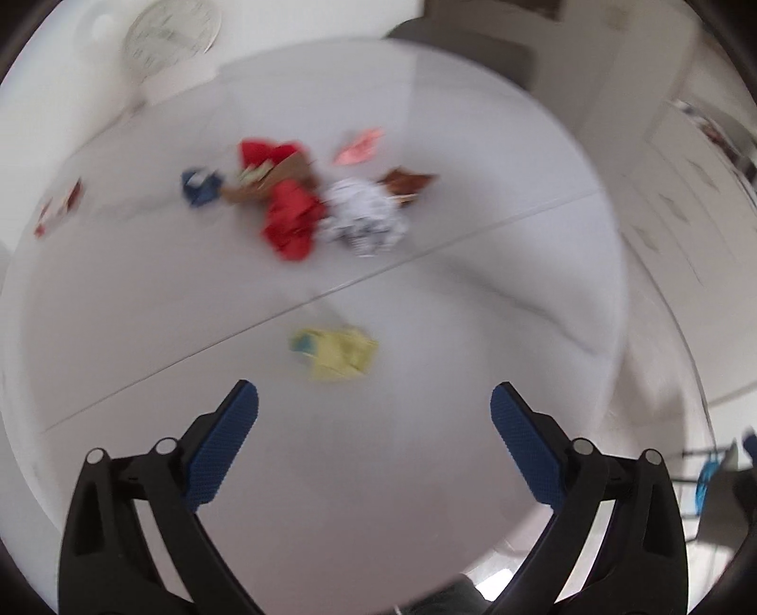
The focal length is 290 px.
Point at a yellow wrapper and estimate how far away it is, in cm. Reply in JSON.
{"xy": [336, 354], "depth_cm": 18.2}
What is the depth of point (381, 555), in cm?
15.0
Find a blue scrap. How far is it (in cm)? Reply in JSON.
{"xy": [201, 186], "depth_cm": 24.2}
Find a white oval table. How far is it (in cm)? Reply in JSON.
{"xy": [450, 331], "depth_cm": 22.2}
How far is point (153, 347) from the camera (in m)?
0.20
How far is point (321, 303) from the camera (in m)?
0.23
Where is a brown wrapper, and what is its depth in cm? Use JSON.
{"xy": [407, 182], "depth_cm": 27.0}
